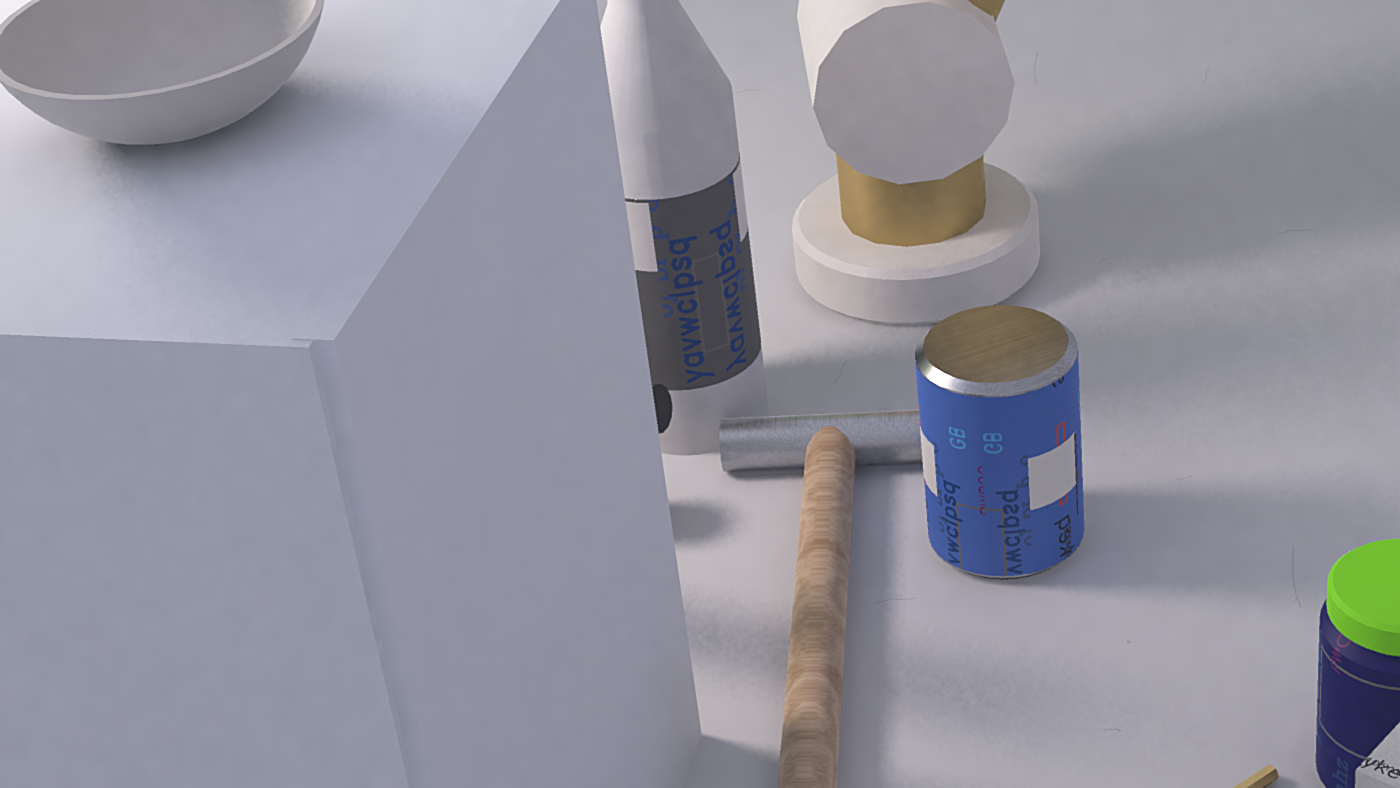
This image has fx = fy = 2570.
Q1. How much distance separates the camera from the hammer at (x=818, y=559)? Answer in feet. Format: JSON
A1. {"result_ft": 3.9}

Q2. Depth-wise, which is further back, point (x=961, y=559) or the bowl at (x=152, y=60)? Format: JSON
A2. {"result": "point (x=961, y=559)"}

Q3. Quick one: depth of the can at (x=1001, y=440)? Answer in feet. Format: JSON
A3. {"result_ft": 3.8}

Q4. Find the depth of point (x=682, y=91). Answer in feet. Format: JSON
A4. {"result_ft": 4.0}

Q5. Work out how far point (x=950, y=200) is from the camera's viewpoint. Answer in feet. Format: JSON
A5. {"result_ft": 4.6}

